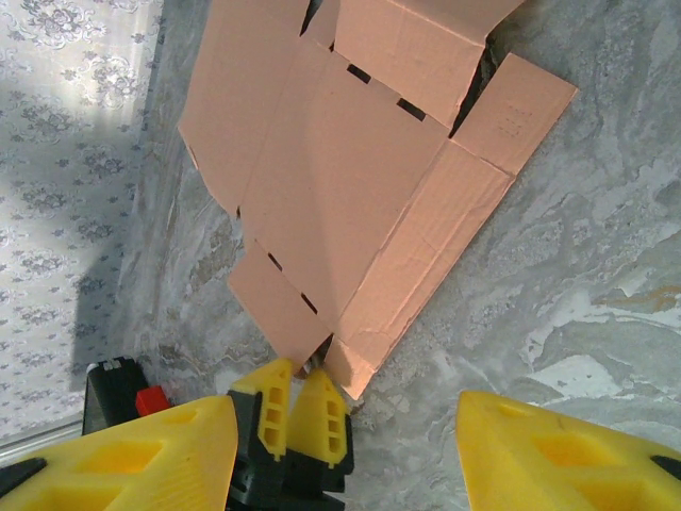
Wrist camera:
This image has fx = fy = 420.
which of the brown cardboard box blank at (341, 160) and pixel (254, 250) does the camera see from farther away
pixel (254, 250)

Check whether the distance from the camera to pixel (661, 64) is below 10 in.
Yes.

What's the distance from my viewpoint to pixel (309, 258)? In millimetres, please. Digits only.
284

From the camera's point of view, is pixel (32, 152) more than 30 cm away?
Yes.

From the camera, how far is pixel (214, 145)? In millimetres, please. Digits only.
370

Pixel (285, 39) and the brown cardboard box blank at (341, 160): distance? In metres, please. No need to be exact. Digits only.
0.11

